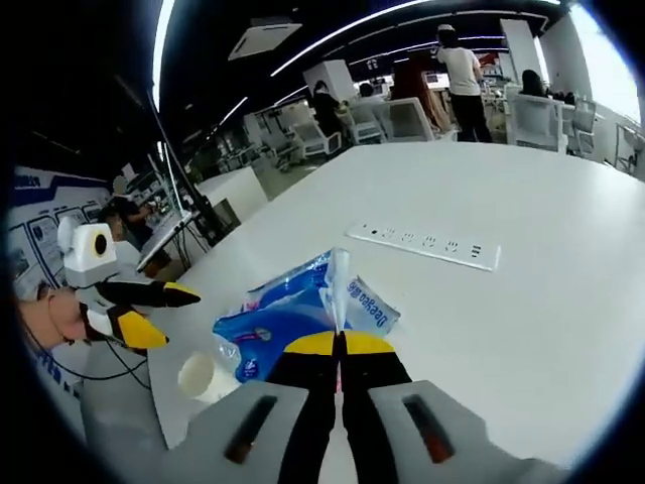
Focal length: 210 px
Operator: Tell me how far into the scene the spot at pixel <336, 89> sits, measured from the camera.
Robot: about 4.68 metres
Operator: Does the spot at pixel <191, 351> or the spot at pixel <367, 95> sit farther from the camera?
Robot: the spot at pixel <367, 95>
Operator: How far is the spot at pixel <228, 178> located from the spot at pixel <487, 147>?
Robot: about 2.15 metres
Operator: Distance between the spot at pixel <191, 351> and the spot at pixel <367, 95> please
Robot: about 3.27 metres
